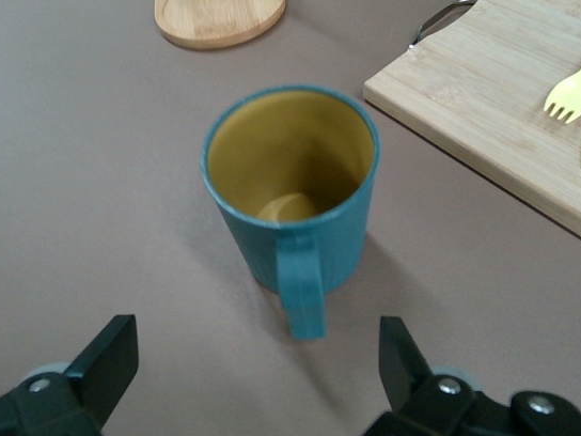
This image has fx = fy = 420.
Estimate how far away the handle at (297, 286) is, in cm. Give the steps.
True size ~ 1.7 cm
Endpoints: (279, 288), (321, 284)
Apparent size = sqrt((321 - 279)**2 + (288 - 284)**2) = 42 px
Depth = focal length * true size / apparent size = 420 * 1.7 / 42 = 17.0 cm
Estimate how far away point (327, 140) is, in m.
0.238
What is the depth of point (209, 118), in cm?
34.4
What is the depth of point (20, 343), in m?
0.249
